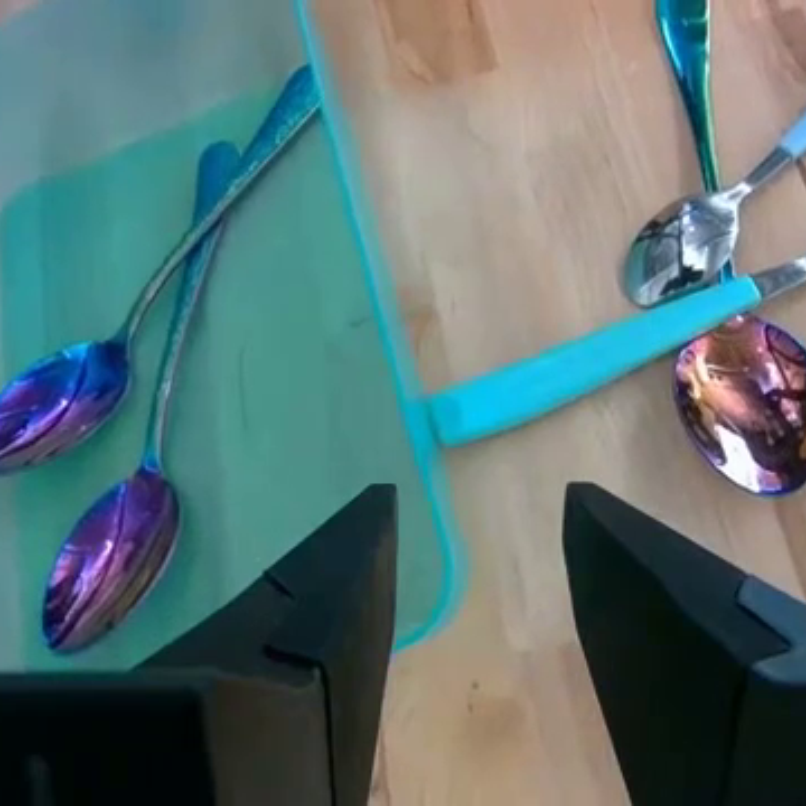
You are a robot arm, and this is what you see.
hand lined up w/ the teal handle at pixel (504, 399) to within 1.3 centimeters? No.
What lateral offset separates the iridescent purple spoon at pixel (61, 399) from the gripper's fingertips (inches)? 5.7 inches left.
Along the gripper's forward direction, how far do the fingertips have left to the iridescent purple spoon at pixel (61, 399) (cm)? 15.4 centimeters.
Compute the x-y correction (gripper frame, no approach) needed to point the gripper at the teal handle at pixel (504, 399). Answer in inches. 0.5 inches right, 1.0 inches down.
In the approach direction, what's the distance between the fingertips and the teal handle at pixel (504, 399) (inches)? 4.9 inches.
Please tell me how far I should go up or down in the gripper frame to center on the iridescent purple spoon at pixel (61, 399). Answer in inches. 1.5 inches down.
